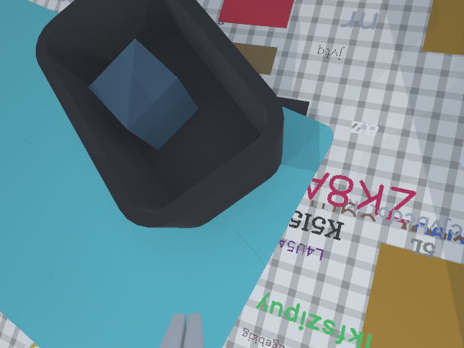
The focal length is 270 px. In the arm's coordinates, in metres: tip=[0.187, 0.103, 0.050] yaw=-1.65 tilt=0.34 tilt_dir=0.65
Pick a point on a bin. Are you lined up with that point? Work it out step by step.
Bin: at (197, 140)
Going straight down, the gripper lands at: (217, 301)
Gap right in the picture ≈ -0.012 m
Gap up in the picture ≈ 0.093 m
Picture right, in the arm's axes = (cos(yaw), sin(yaw)) = (cos(-1.65), sin(-1.65)) = (-0.079, -0.997)
Picture up, in the arm's axes = (-sin(yaw), cos(yaw)) = (0.997, -0.079)
Move = gap right × picture right + gap up × picture up = -0.012 × (-0.079, -0.997) + 0.093 × (0.997, -0.079) = (0.094, 0.005) m
New position = tip + move = (0.187, 0.103) + (0.094, 0.005) = (0.281, 0.108) m
Length of the move = √(0.094² + 0.005²) = 0.094 m
Lined up (within 0.02 m)? 0.094 ≥ 0.02, so no
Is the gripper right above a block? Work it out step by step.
Block: at (144, 95)
Going straight down, the gripper lands at: (217, 301)
Gap right in the picture ≈ -0.031 m
Gap up in the picture ≈ 0.107 m
Picture right, in the arm's axes = (cos(yaw), sin(yaw)) = (cos(-1.65), sin(-1.65)) = (-0.079, -0.997)
Picture up, in the arm's axes = (-sin(yaw), cos(yaw)) = (0.997, -0.079)
Move = gap right × picture right + gap up × picture up = -0.031 × (-0.079, -0.997) + 0.107 × (0.997, -0.079) = (0.109, 0.022) m
New position = tip + move = (0.187, 0.103) + (0.109, 0.022) = (0.296, 0.125) m
Length of the move = √(0.109² + 0.022²) = 0.111 m
Lined up (within 0.02 m)? 0.111 ≥ 0.02, so no
